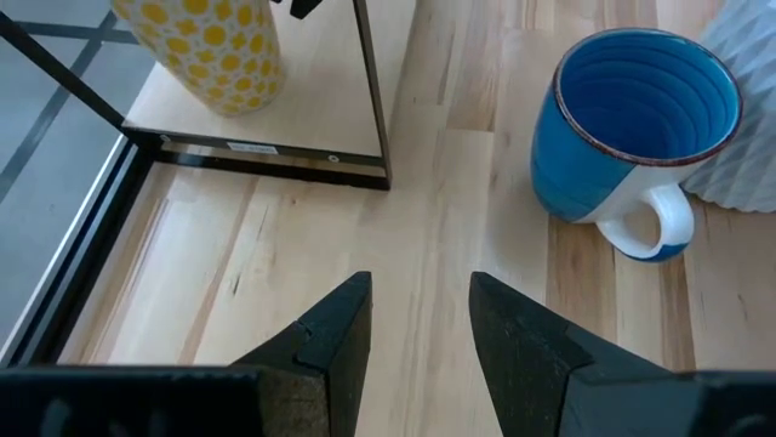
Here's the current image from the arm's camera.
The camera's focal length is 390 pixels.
Any idea how wide the blue mug at x=637, y=117 is?
=> 7.8 cm
I'd like the distance from the camera to the blue mug at x=637, y=117.
=> 24.2 cm
